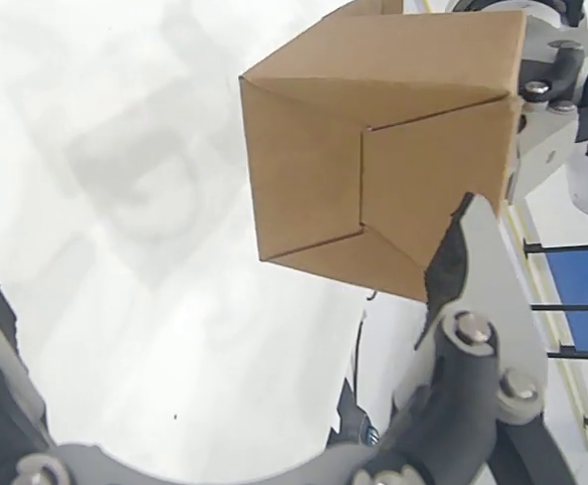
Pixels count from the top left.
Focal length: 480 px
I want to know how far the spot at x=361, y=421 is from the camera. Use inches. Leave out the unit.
39

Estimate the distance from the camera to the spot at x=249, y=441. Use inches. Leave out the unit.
14

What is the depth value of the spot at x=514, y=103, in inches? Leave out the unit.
5

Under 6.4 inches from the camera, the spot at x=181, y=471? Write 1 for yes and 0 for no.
0

